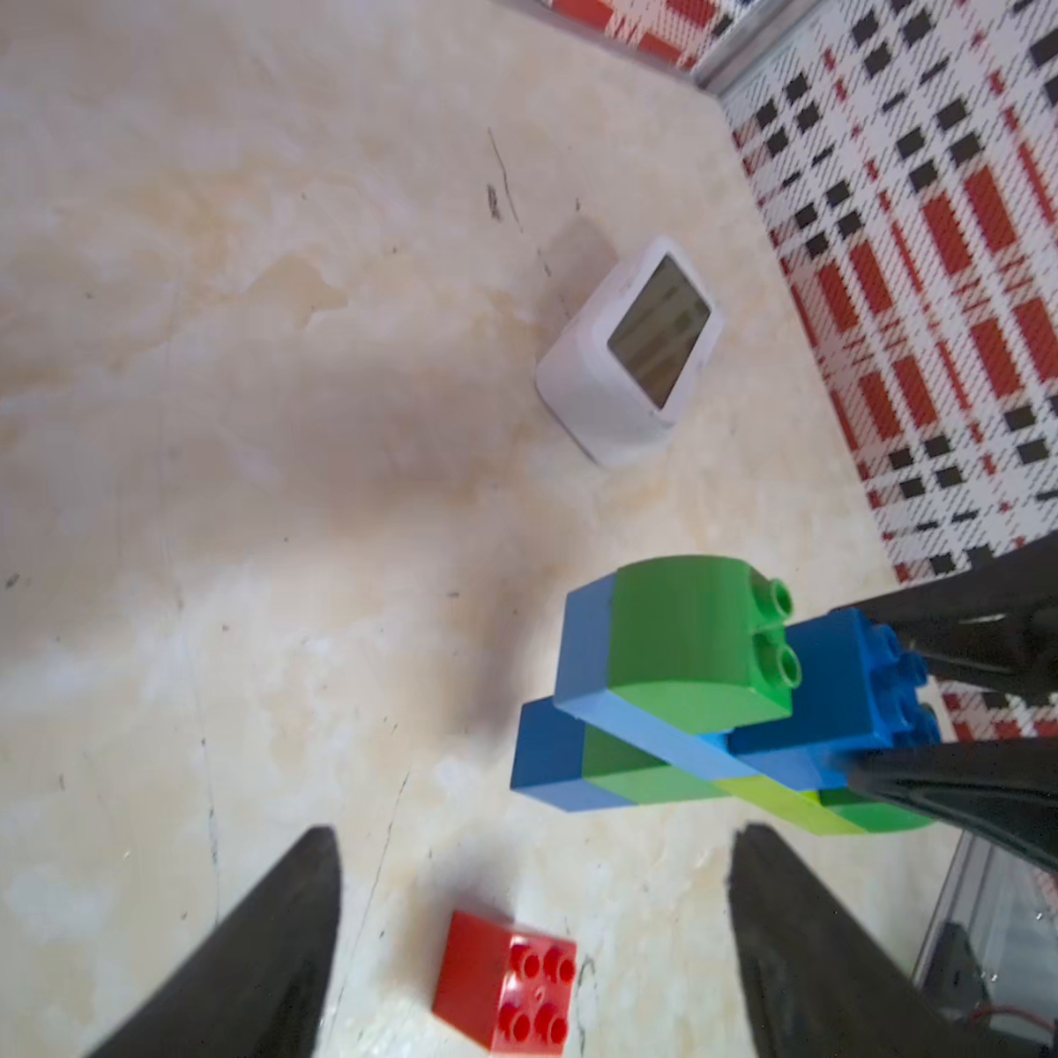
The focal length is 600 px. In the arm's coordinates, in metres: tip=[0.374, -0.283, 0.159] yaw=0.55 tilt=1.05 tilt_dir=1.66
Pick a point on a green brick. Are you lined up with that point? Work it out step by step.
Green brick: pixel (704, 666)
Where the gripper would land if lowered vertically: (269, 834)
Offset right in the picture ≈ 0.044 m
Offset up in the picture ≈ 0.033 m
Picture right, in the arm's axes = (cos(yaw), sin(yaw)) = (cos(0.55), sin(0.55)) = (0.853, 0.523)
Picture up, in the arm's axes = (-sin(yaw), cos(yaw)) = (-0.523, 0.853)
Move = offset right × picture right + offset up × picture up = 0.044 × (0.853, 0.523) + 0.033 × (-0.523, 0.853) = (0.020, 0.051) m
Goal = tip + move = (0.374, -0.283) + (0.020, 0.051) = (0.394, -0.232) m
Length of the move = √(0.020² + 0.051²) = 0.055 m
Lined up (within 0.02 m)? 0.055 ≥ 0.02, so no
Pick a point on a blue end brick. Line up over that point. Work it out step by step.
Blue end brick: pixel (857, 707)
Where the gripper would land if lowered vertically: (269, 834)
Offset right in the picture ≈ 0.082 m
Offset up in the picture ≈ 0.027 m
Picture right, in the arm's axes = (cos(yaw), sin(yaw)) = (cos(0.55), sin(0.55)) = (0.853, 0.523)
Picture up, in the arm's axes = (-sin(yaw), cos(yaw)) = (-0.523, 0.853)
Move = offset right × picture right + offset up × picture up = 0.082 × (0.853, 0.523) + 0.027 × (-0.523, 0.853) = (0.056, 0.066) m
Goal = tip + move = (0.374, -0.283) + (0.056, 0.066) = (0.430, -0.217) m
Length of the move = √(0.056² + 0.066²) = 0.087 m
Already lined up (within 0.02 m)? 0.087 ≥ 0.02, so no
